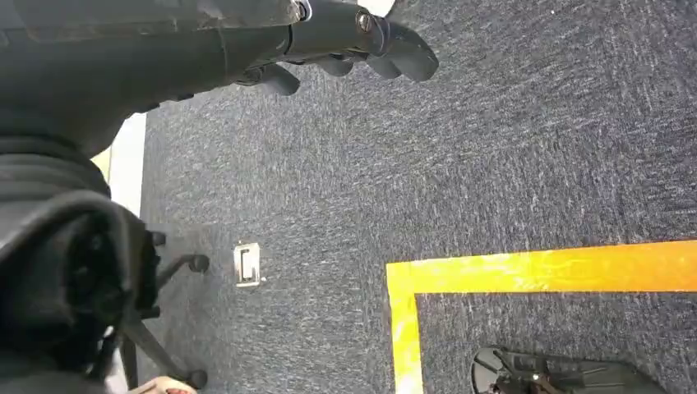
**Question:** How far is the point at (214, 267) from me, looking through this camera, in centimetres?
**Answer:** In camera coordinates, the point at (214, 267) has a depth of 107.1 centimetres.

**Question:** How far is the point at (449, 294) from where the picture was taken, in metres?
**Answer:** The distance between the lens and the point at (449, 294) is 0.596 metres.

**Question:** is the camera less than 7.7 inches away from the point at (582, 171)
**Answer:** no

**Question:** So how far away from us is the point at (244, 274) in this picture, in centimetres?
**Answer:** The point at (244, 274) is at a depth of 97.4 centimetres.

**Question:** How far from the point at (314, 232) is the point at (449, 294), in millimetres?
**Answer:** The direct distance between the point at (449, 294) and the point at (314, 232) works out to 342 millimetres.

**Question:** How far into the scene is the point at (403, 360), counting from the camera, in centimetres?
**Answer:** From where the picture was taken, the point at (403, 360) is about 64.4 centimetres away.

